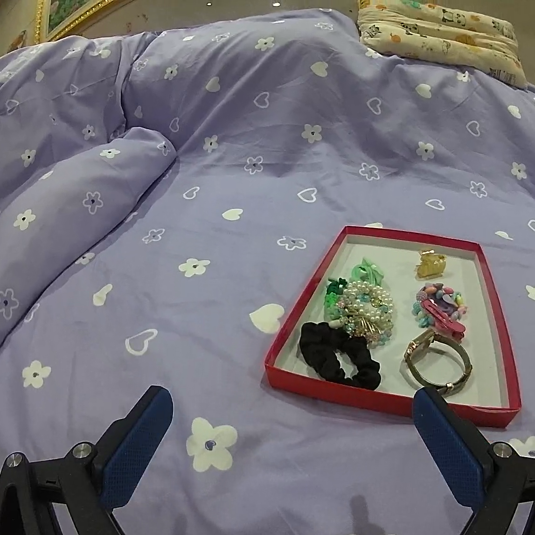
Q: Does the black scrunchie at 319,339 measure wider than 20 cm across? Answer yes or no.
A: No.
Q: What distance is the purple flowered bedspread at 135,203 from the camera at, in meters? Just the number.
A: 0.536
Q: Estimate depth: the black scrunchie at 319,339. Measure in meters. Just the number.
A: 0.260
